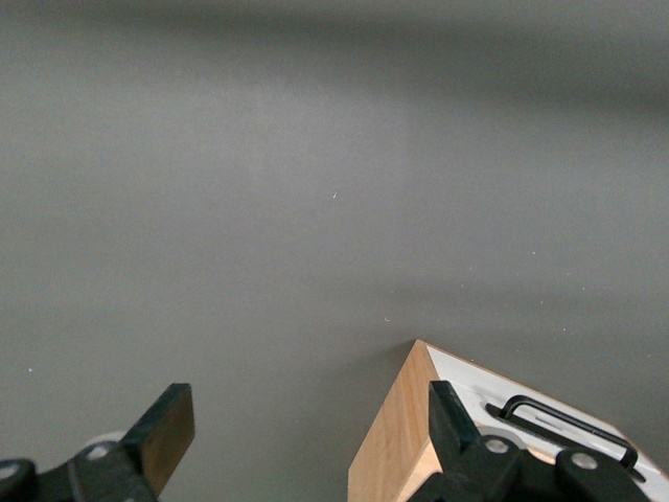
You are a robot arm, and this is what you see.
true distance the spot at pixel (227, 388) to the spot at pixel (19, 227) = 41.4 cm.
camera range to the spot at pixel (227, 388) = 66.2 cm.
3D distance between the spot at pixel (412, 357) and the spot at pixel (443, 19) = 48.2 cm.
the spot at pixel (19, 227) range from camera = 63.0 cm.
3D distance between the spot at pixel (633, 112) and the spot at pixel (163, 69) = 66.6 cm.
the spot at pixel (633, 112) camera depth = 55.8 cm.
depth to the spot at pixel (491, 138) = 57.3 cm.
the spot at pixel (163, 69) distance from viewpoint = 57.8 cm.
